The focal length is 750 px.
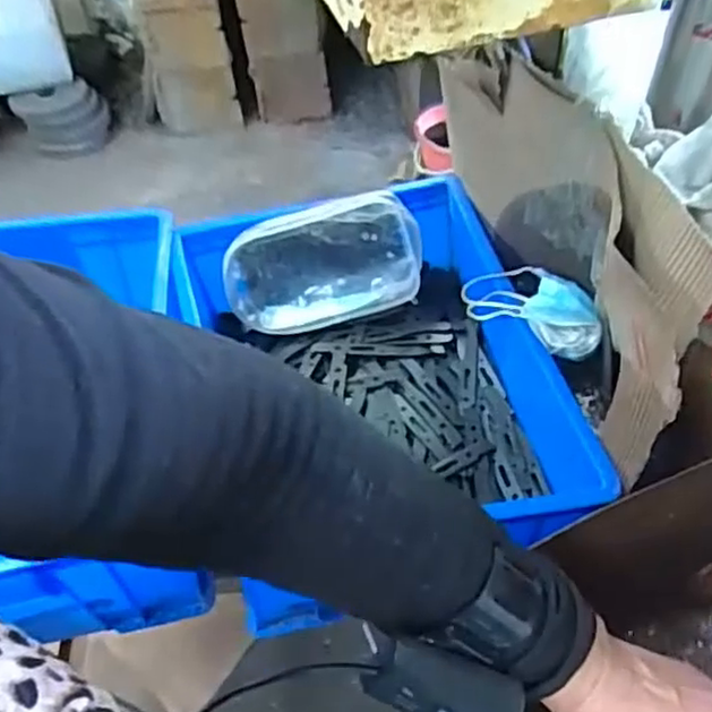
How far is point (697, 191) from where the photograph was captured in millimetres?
504

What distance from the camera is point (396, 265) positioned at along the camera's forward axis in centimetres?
79.2

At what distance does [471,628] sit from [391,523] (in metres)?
0.074

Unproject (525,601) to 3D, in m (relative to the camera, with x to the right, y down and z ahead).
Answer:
(0.080, 0.117, 0.339)

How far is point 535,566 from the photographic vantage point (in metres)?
0.350

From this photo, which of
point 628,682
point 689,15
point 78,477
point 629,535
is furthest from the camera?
point 689,15

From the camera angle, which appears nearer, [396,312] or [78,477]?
[78,477]

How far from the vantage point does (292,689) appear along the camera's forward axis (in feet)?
3.867

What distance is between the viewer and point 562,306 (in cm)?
65.4

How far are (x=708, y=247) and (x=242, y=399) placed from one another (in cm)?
31.9

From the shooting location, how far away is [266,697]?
1190 millimetres

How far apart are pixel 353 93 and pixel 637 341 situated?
1.788m

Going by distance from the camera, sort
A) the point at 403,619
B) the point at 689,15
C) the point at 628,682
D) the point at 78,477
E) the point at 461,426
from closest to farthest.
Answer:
the point at 78,477, the point at 403,619, the point at 628,682, the point at 689,15, the point at 461,426

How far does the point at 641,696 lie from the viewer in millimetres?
354

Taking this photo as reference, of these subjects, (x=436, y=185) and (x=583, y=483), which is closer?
(x=583, y=483)

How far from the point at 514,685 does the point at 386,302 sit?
527mm

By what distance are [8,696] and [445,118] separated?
76.16 inches

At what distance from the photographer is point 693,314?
450 mm

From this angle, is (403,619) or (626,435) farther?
(626,435)

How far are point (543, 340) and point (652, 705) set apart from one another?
35.9 cm

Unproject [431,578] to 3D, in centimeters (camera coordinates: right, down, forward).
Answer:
(3.4, 9.9, 32.1)

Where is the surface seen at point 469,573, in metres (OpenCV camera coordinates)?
(0.051, 0.098, 0.327)

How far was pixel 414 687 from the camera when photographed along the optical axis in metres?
0.308
